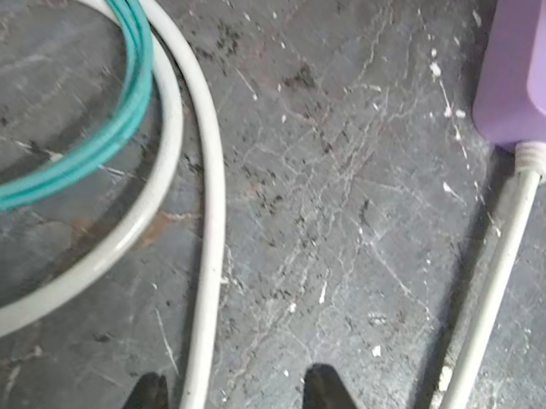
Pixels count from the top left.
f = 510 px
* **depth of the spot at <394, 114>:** 20.9 cm.
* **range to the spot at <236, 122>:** 18.7 cm.
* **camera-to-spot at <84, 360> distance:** 16.0 cm.
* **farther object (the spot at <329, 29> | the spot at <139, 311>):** The spot at <329, 29>.
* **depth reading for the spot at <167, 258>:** 17.2 cm.
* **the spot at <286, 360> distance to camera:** 18.0 cm.
